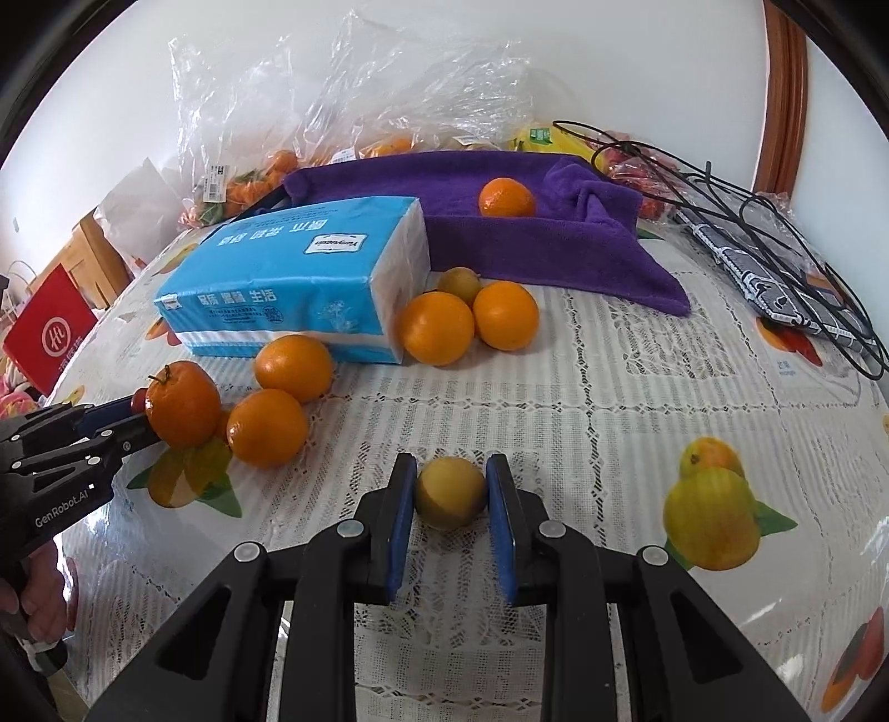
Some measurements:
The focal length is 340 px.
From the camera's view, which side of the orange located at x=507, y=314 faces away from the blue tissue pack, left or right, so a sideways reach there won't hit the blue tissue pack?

Right

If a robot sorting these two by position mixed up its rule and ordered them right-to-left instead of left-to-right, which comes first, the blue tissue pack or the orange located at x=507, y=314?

The orange

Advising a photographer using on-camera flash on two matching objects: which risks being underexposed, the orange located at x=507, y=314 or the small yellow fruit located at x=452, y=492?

The orange

